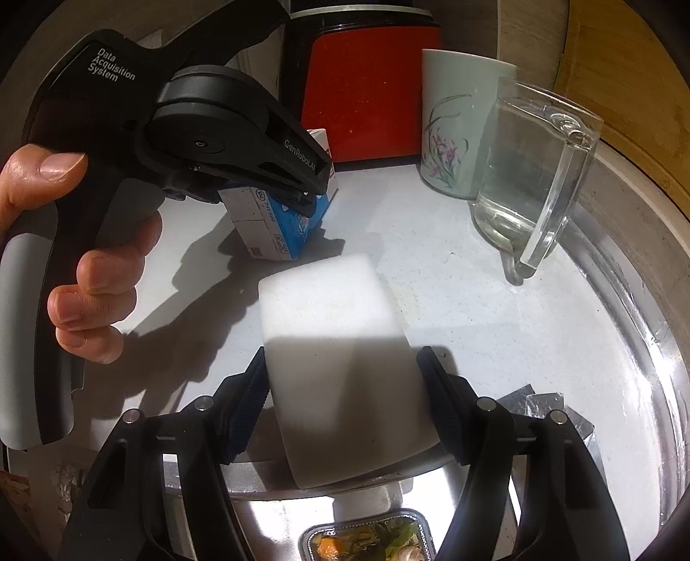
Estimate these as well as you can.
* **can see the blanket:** No
